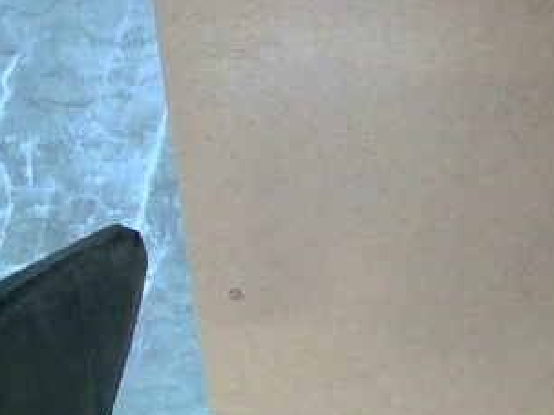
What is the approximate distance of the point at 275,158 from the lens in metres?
0.23

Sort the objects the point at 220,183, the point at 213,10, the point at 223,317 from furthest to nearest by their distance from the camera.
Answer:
1. the point at 223,317
2. the point at 220,183
3. the point at 213,10

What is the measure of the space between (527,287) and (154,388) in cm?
13.9

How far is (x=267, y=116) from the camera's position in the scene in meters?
0.22

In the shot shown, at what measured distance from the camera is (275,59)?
0.21 m

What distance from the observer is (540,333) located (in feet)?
0.83

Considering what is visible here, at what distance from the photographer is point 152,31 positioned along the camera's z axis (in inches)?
8.46

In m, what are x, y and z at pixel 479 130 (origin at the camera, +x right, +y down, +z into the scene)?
(0.057, -0.021, 0.214)

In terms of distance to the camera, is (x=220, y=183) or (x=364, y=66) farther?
(x=220, y=183)

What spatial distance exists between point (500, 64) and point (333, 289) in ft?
0.30

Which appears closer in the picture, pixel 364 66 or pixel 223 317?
pixel 364 66

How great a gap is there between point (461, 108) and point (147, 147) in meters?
0.09

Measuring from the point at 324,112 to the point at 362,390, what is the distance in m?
0.11

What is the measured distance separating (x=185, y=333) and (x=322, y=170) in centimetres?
8.4

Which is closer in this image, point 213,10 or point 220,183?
point 213,10

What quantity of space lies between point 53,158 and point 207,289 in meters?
0.06

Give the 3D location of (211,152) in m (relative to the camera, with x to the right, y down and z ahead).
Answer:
(-0.018, -0.016, 0.232)

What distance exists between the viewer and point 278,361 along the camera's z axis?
0.905 ft

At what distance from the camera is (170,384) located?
29.5cm

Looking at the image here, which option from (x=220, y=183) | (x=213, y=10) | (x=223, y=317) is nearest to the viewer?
(x=213, y=10)

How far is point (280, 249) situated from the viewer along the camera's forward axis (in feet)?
0.81

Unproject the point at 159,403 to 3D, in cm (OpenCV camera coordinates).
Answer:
(-4.1, 7.0, 30.1)

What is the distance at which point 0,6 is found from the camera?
0.711 ft
